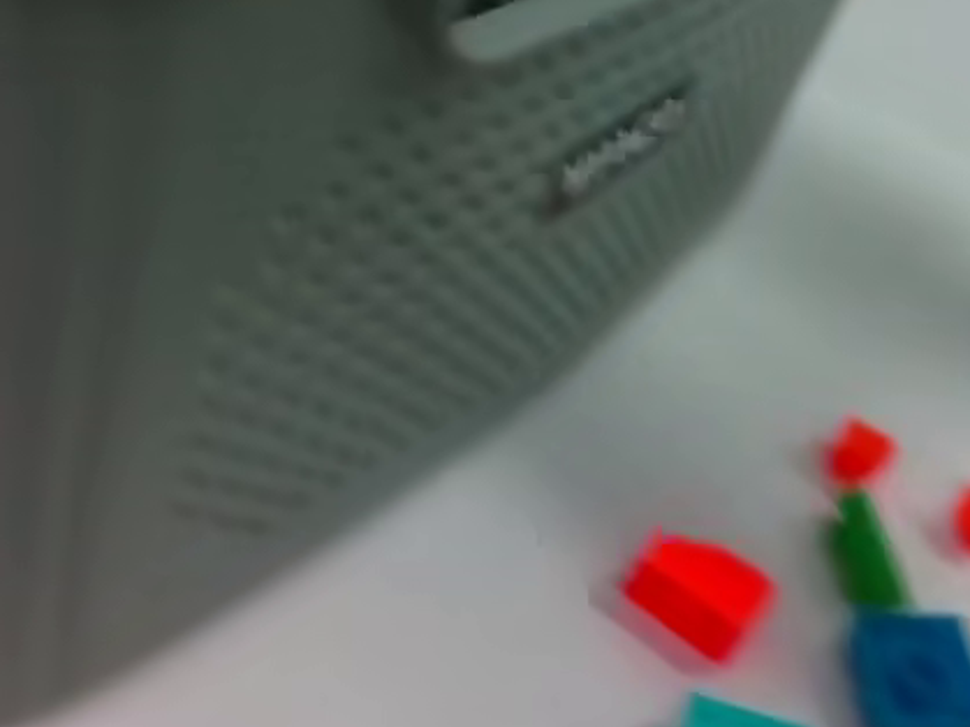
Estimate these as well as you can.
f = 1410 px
Question: Starting from the dark red block seen at <709, 593>, which way in the image do you go to reach the grey-green storage bin seen at <225, 221>: up or down?
Answer: Up.

Question: Which way, left or right, should the dark red block seen at <709, 593> be dragged across the image to reach the grey-green storage bin seen at <225, 221>?
Answer: Left.

Question: The dark red block seen at <709, 593> is the goal; which way does the grey-green storage bin seen at <225, 221> move relative to the camera: farther or closer?
Answer: Farther.

Question: Does the dark red block seen at <709, 593> have a width above 0.059 m? (yes/no)
Answer: No.

